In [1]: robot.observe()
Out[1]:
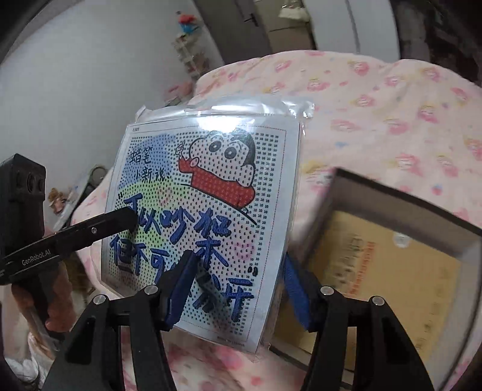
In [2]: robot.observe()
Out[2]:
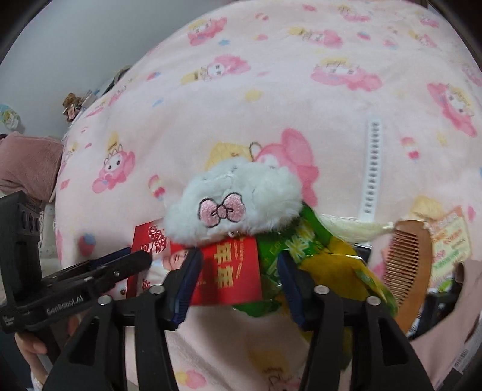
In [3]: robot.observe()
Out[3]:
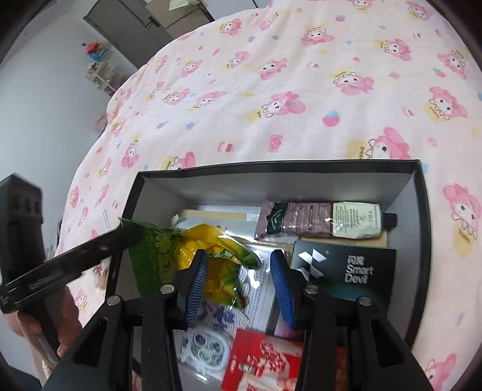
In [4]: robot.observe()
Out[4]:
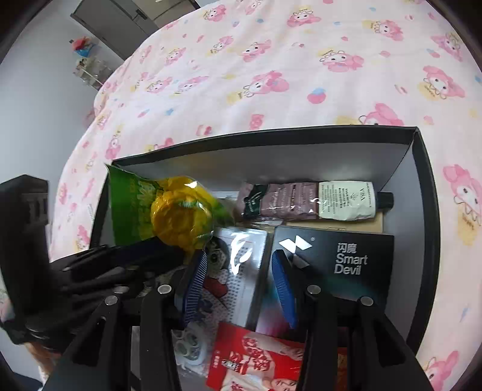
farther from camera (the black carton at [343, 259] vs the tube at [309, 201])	The tube.
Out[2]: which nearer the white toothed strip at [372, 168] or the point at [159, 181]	The white toothed strip at [372, 168].
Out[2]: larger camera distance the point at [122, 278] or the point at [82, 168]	The point at [82, 168].
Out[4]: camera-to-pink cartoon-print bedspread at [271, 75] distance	25.5 centimetres.
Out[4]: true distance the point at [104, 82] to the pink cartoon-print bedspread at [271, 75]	244.9 centimetres.
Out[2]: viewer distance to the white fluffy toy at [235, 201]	12.1 centimetres.
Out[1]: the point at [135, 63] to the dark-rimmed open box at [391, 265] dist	251.2 centimetres.
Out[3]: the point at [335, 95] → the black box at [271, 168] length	23.5 centimetres.
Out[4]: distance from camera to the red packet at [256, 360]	11.8 centimetres.
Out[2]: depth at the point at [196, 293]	12.9 centimetres.
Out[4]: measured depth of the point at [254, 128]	23.4 centimetres.
